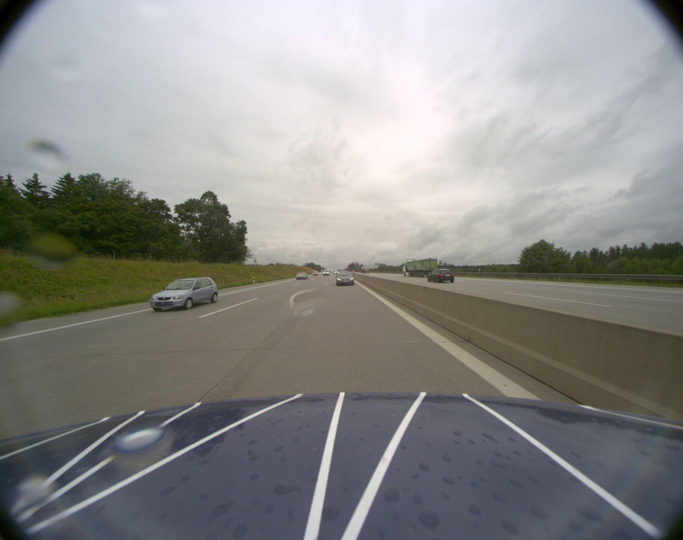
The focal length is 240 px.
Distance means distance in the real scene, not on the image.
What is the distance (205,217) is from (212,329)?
55.8 meters

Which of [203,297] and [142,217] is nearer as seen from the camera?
[203,297]

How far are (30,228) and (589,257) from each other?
104462 millimetres

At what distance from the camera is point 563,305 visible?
10463mm

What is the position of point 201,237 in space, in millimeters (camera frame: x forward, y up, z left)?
(57402, 8500, 33881)

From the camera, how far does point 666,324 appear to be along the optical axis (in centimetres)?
701

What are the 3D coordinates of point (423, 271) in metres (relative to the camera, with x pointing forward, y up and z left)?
(43.60, 0.13, -14.73)

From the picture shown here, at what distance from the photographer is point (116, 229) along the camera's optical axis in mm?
30244

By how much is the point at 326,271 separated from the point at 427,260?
39.4 metres

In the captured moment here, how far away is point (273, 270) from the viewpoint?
2658 inches

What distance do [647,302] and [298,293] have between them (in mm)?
18169

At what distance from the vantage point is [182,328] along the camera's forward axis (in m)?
7.63

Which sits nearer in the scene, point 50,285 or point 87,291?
point 50,285

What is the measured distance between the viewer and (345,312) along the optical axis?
30.6 feet

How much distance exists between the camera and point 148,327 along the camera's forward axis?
25.9ft

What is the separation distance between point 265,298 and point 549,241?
39.0 meters

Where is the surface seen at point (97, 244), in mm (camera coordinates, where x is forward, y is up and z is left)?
(28847, 3333, 29535)

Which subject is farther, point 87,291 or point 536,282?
point 536,282

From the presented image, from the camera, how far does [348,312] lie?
31.0ft

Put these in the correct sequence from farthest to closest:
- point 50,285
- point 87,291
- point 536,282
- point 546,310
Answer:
point 536,282 → point 87,291 → point 50,285 → point 546,310

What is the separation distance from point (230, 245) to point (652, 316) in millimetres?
62200

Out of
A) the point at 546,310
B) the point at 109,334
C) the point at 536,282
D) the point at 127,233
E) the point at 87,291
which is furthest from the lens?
the point at 127,233

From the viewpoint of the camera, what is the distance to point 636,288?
15800mm
